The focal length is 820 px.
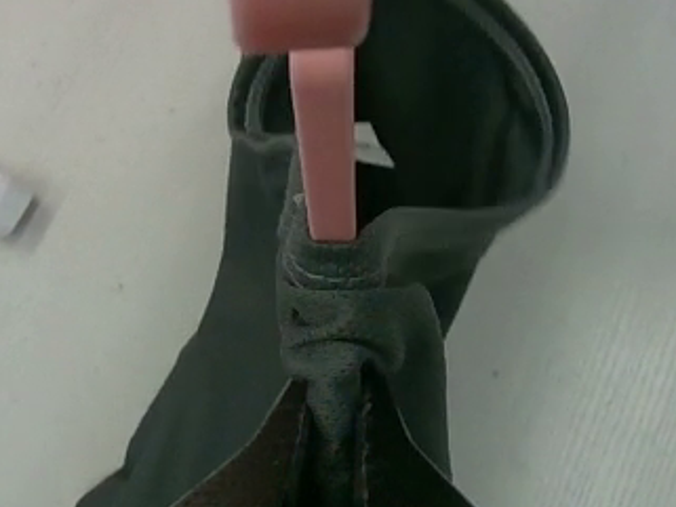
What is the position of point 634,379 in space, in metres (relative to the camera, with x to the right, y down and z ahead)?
(0.148, 0.063, 0.400)

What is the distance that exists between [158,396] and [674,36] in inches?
13.41

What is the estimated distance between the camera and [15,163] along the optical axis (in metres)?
0.460

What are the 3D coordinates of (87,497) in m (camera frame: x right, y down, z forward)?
(-0.123, 0.120, 0.403)

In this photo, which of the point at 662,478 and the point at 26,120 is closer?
the point at 662,478

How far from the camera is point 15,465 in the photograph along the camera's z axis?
1.350ft

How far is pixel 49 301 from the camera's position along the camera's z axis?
1.428ft

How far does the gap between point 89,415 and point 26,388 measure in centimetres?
3.7

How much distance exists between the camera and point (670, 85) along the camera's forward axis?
445 millimetres

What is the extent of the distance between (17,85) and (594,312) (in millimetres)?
340

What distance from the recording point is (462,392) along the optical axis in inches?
15.92

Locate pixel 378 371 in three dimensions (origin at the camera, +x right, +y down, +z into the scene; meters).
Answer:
(0.006, 0.019, 0.130)

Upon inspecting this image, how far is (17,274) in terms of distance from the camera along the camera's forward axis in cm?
44.1

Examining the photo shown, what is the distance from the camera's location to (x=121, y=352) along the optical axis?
425 mm

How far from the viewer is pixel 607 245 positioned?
0.421 metres

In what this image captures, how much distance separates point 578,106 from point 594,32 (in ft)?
0.153

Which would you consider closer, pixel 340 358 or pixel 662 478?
pixel 340 358

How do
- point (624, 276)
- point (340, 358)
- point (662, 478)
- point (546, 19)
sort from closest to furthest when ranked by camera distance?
1. point (340, 358)
2. point (662, 478)
3. point (624, 276)
4. point (546, 19)

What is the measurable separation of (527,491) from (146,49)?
317 millimetres

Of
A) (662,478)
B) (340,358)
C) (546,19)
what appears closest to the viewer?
(340,358)

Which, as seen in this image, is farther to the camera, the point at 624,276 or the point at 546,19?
the point at 546,19

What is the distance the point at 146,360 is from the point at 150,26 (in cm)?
19.3

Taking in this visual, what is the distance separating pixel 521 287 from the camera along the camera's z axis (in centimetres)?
41.8
